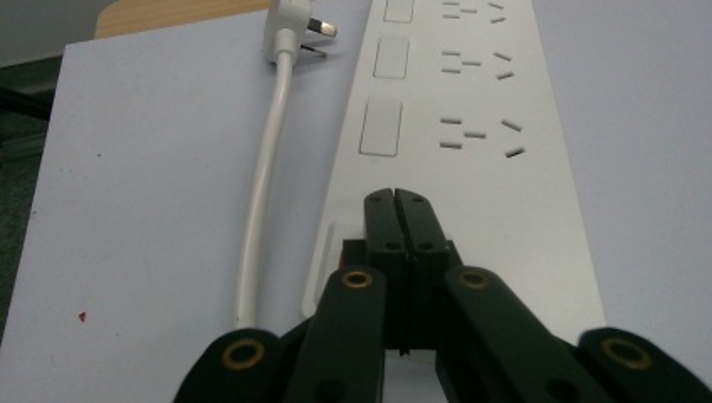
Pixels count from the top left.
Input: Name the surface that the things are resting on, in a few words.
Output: a plain white tabletop
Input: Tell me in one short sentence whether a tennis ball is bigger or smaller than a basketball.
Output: A tennis ball is smaller than a basketball.
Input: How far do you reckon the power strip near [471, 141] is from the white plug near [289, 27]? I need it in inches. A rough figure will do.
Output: 4 in.
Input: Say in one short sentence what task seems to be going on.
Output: The gripper seems to be working at a power strip, perhaps to press a switch or plug something in.
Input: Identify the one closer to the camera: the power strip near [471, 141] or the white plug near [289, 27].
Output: The power strip.
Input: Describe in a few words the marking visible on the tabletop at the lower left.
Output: a small red speck
